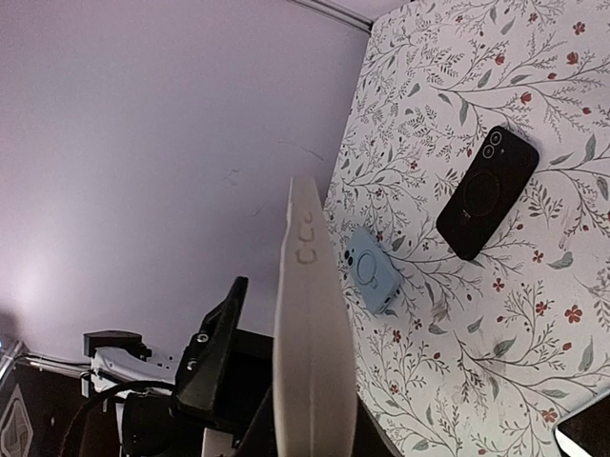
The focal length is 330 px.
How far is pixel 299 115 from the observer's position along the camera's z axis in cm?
72.1

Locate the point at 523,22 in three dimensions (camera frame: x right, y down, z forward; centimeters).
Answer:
(26.7, -25.2, 28.2)

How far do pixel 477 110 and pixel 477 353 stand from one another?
0.291m

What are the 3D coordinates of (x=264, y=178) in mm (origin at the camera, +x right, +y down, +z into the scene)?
(-96, -111, 734)

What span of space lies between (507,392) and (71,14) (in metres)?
0.974

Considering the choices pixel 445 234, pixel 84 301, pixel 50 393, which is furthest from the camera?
pixel 50 393

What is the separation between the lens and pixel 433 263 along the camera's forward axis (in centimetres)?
39.6

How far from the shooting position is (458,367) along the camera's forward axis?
0.320 m

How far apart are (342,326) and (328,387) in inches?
0.59

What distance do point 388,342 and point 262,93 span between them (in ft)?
1.852

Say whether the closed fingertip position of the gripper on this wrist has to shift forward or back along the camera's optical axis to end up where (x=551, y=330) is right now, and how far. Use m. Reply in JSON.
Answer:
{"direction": "forward", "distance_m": 0.136}

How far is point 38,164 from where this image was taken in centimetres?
53.5

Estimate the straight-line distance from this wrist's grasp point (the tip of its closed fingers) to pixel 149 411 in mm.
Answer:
188

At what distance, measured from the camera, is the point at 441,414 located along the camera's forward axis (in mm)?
320

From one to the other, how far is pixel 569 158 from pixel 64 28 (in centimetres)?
89.0

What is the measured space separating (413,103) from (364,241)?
0.242 m

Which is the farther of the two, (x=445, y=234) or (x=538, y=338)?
(x=445, y=234)

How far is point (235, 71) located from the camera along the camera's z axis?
644mm

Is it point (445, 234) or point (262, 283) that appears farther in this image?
point (262, 283)

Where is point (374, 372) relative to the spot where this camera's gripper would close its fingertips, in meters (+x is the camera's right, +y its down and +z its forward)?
(0.102, 0.170, 0.362)

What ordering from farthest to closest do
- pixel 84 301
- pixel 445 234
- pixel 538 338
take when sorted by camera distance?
pixel 84 301 → pixel 445 234 → pixel 538 338

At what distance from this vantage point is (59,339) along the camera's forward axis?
0.640m

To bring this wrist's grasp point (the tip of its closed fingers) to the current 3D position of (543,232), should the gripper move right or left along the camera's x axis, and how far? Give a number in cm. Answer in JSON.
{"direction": "right", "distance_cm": 22.9}

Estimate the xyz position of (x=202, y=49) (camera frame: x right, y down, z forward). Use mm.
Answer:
(-224, -382, 605)

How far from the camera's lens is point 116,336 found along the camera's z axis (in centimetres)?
40.8

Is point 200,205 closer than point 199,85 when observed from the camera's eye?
No

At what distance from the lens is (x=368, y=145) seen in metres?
0.591
